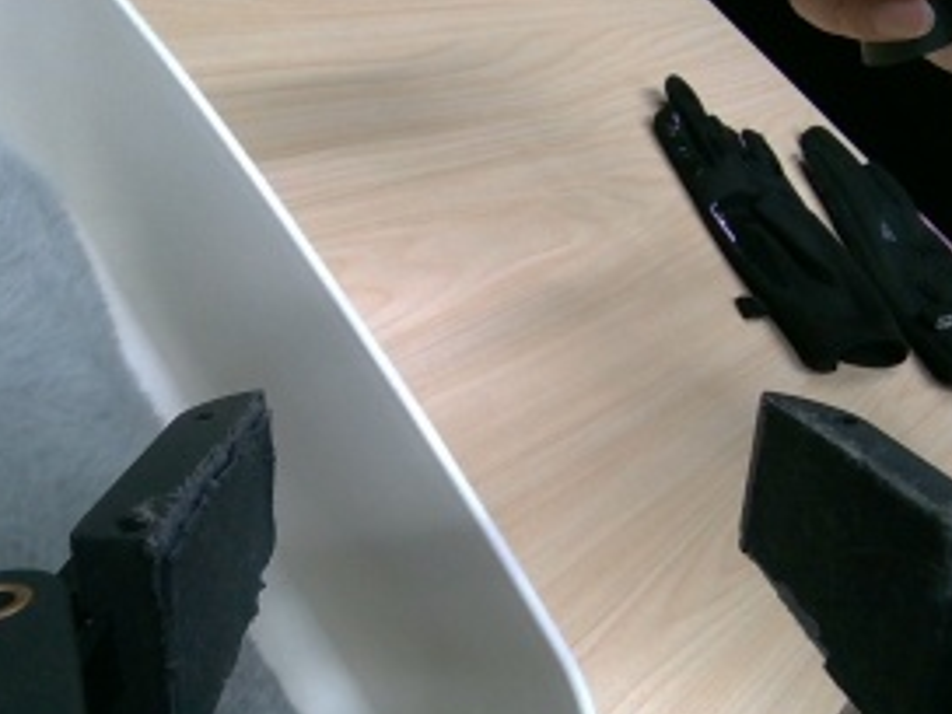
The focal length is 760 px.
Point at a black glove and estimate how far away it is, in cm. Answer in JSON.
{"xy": [803, 278], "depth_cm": 42.5}
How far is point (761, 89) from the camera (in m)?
0.560
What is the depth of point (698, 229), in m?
0.431
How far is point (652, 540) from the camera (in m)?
0.302
